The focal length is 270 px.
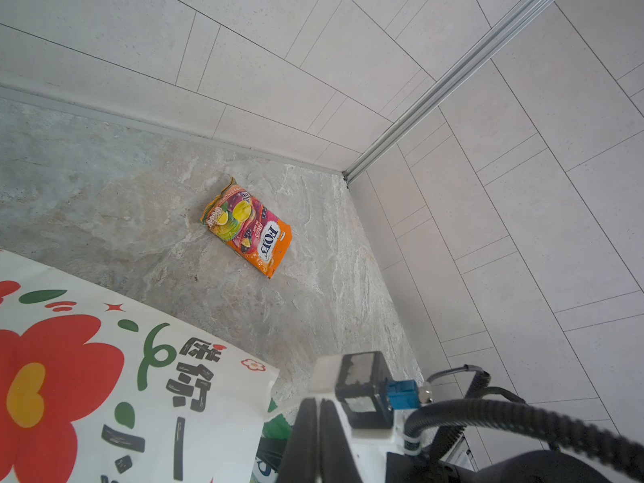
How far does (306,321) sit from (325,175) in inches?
17.03

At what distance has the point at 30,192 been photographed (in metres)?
0.331

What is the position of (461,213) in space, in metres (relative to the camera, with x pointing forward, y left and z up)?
(0.723, -0.367, 0.065)

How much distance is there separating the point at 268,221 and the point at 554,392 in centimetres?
71.0

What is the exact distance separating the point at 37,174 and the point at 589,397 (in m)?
1.018

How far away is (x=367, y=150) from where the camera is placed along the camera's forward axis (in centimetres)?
86.1

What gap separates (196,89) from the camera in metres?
0.498

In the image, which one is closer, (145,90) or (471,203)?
(145,90)

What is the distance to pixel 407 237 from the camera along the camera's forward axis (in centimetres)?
82.7

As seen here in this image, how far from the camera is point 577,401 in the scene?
56.2 cm

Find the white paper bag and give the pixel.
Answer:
(65, 376)

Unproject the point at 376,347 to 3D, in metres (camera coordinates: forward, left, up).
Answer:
(0.622, -0.126, -0.234)

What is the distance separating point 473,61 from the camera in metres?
0.688

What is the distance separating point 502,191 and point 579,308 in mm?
277

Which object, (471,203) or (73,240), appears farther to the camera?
(471,203)

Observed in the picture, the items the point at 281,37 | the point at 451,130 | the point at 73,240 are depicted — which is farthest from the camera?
the point at 451,130

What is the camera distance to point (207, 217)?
473mm

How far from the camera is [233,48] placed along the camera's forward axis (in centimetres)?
46.3
